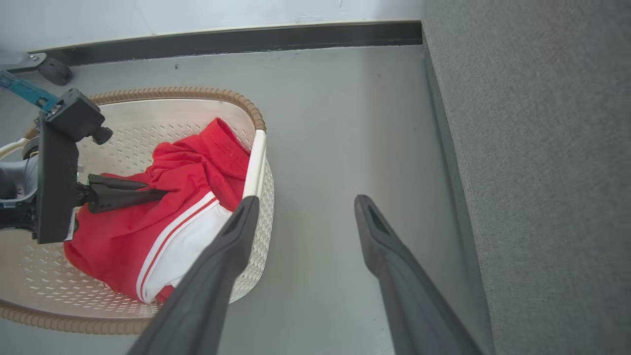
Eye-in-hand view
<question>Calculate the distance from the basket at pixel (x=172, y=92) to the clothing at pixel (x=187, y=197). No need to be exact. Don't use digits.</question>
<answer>Twelve centimetres.</answer>
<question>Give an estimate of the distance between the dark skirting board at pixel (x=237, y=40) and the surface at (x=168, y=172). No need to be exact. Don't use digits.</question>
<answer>Thirty-six centimetres.</answer>
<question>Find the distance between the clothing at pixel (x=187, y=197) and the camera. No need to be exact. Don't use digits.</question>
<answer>Twenty-six centimetres.</answer>
